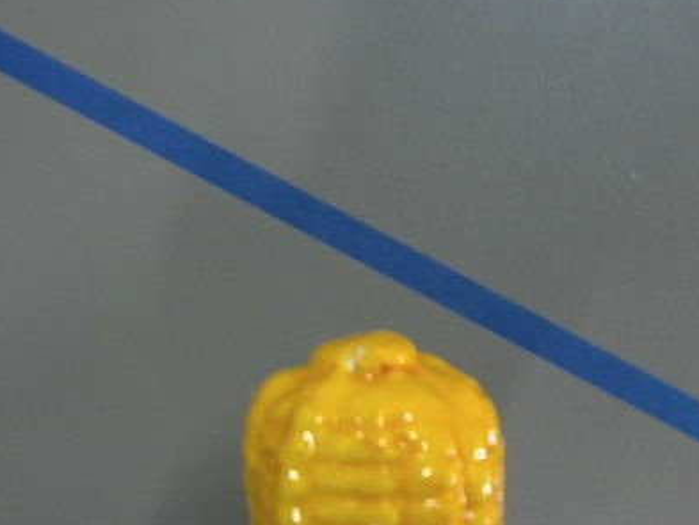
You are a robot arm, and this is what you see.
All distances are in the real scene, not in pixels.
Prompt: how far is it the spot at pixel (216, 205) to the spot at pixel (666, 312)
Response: Approx. 5.0 inches

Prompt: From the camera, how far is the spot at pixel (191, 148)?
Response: Approx. 8.8 inches

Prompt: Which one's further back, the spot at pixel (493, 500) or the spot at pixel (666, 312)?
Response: The spot at pixel (666, 312)

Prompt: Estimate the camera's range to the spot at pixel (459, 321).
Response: Approx. 9.0 inches

